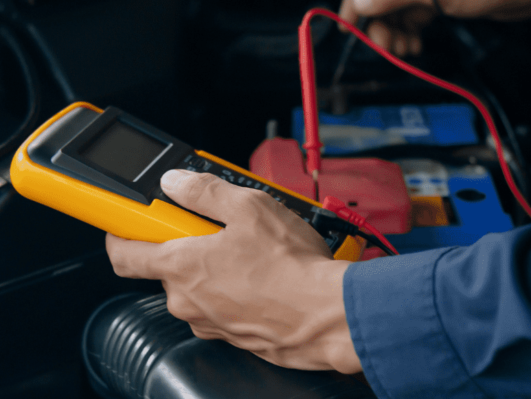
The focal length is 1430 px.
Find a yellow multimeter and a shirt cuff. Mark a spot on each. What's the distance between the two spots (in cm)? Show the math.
Yellow multimeter: pixel (132, 173), depth: about 77.7 cm
Shirt cuff: pixel (408, 338), depth: about 68.8 cm
Difference in the image plane: about 15.5 cm
Depth difference = 77.7 - 68.8 = 8.9 cm
Distance = sqrt(difference in the image plane^2 + depth difference^2) = sqrt(15.5^2 + 8.9^2) = 17.9 cm
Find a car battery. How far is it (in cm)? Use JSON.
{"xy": [373, 178], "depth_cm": 86.4}
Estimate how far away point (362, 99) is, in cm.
100.8
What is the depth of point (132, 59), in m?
0.903
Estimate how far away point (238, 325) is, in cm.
74.0
